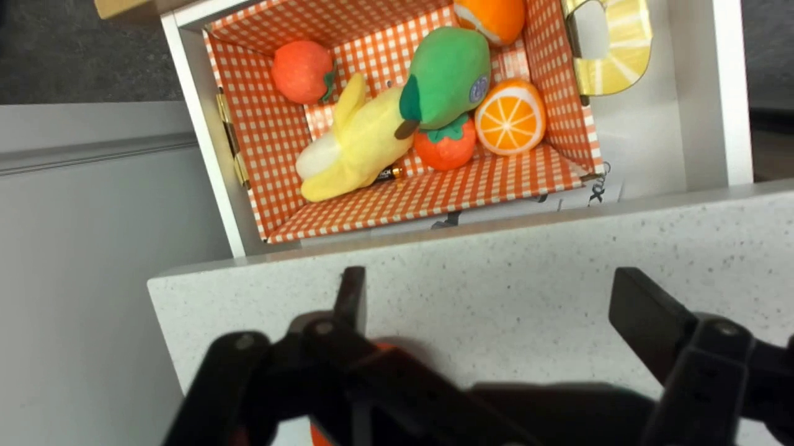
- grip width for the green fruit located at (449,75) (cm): 6.5
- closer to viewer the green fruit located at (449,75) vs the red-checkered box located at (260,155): green fruit
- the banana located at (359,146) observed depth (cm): 38.5
